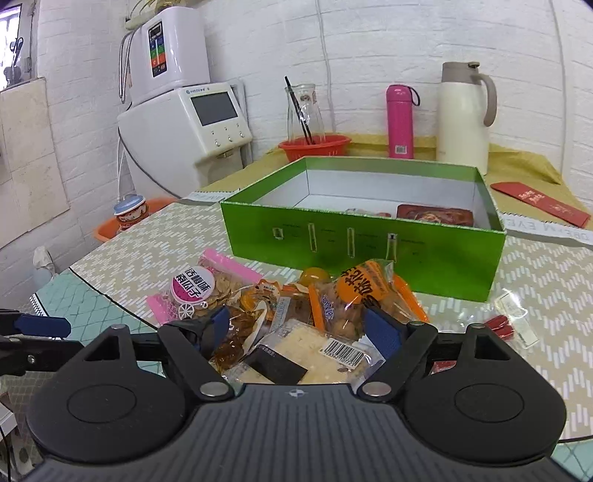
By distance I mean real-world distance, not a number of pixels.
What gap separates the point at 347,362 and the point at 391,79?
703mm

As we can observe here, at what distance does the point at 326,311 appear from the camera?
196mm

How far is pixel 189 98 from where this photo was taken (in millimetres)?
649

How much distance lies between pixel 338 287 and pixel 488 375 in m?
0.142

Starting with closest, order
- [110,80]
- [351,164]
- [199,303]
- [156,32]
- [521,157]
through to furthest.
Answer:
[199,303] → [351,164] → [521,157] → [156,32] → [110,80]

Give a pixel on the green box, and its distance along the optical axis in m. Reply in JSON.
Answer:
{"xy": [363, 237], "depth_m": 0.229}

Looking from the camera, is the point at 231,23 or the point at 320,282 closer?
the point at 320,282

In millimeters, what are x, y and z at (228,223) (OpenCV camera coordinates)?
(-77, -21, 302)

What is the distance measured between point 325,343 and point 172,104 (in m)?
0.765

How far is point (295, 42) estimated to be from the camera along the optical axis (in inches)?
25.59

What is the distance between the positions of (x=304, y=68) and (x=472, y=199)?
60.1 cm

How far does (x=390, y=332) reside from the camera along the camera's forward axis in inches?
4.25

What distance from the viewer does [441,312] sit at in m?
0.202

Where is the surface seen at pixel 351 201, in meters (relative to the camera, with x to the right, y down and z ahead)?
(0.084, -0.062, 0.427)

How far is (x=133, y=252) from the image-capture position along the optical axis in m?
0.373

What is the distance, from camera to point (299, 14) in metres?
0.597

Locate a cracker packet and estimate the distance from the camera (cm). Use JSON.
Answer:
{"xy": [307, 353], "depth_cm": 15.1}

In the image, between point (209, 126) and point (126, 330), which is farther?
point (209, 126)

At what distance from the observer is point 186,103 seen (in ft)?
2.108
